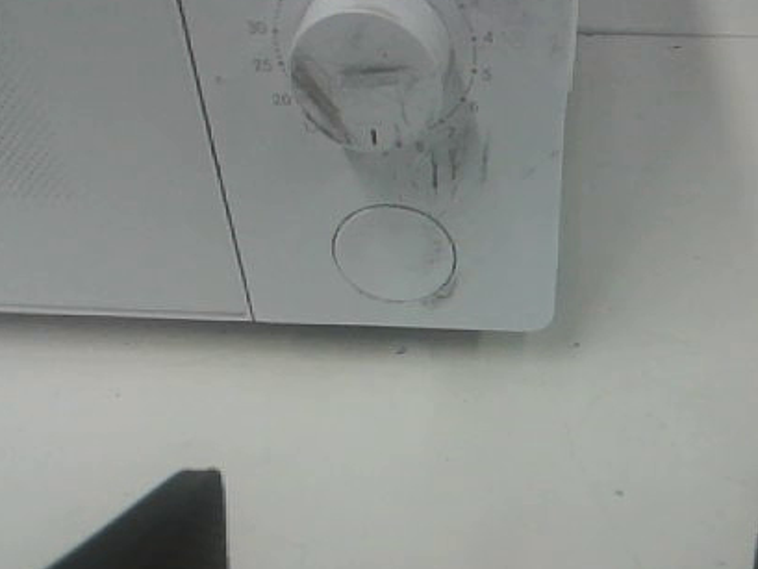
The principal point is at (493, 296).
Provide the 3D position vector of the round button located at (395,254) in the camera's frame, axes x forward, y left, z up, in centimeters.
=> (26.5, 2.8, 1.1)
